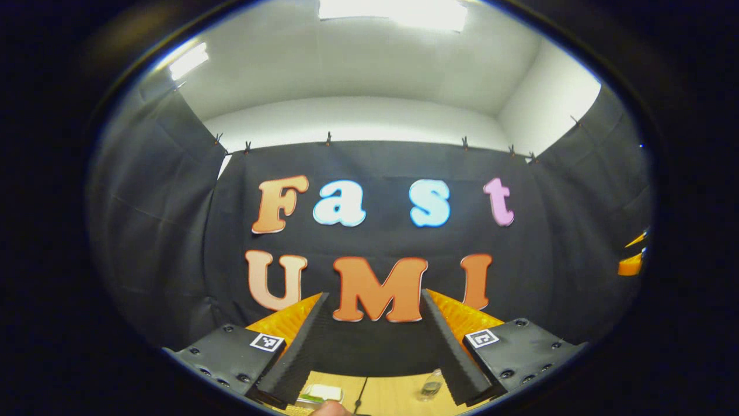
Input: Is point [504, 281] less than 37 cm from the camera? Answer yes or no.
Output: no
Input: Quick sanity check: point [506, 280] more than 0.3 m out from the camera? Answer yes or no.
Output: yes
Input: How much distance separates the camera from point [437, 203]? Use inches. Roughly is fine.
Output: 30
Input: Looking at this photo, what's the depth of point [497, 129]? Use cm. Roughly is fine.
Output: 176
